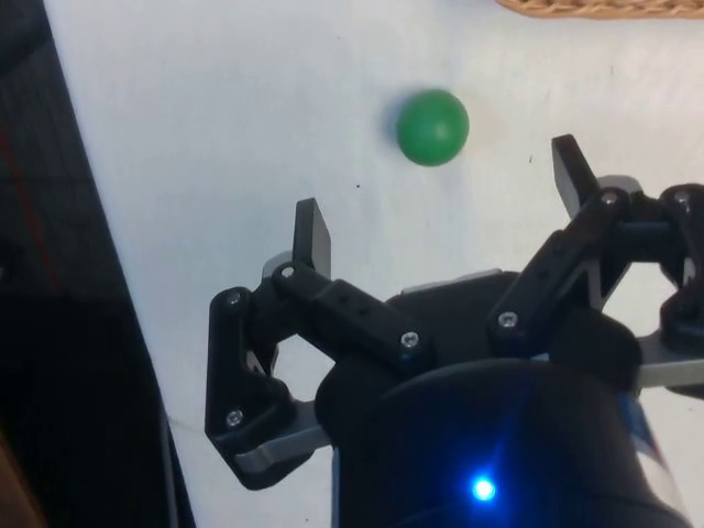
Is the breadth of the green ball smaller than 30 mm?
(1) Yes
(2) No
2
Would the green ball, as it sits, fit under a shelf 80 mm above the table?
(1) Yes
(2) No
1
